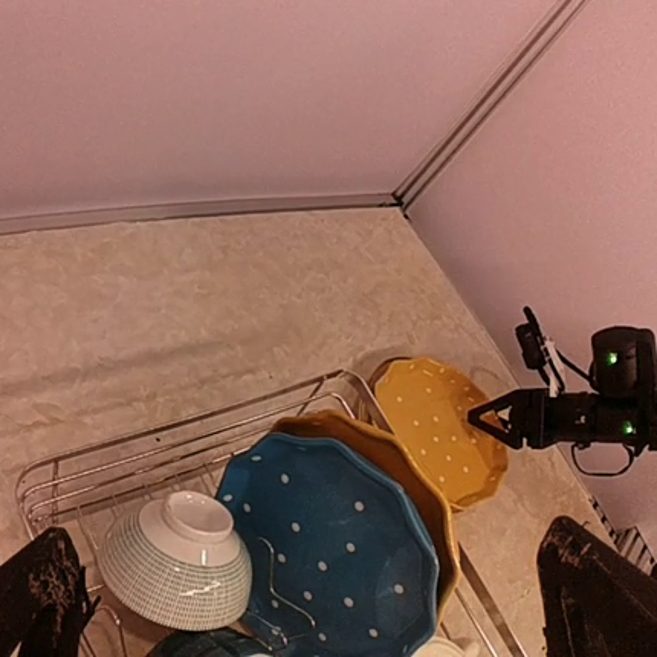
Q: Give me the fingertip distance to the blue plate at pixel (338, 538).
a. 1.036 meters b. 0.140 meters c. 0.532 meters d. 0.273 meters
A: d
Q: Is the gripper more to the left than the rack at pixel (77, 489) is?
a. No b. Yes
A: a
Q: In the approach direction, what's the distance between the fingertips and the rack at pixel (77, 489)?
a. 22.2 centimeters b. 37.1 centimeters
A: a
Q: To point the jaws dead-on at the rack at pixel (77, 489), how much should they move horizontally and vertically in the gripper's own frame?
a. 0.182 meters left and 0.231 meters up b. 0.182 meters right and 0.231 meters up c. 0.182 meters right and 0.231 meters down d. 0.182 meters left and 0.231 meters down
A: d
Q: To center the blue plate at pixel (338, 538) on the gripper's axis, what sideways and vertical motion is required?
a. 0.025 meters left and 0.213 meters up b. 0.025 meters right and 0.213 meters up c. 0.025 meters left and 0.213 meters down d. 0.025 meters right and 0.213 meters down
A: d
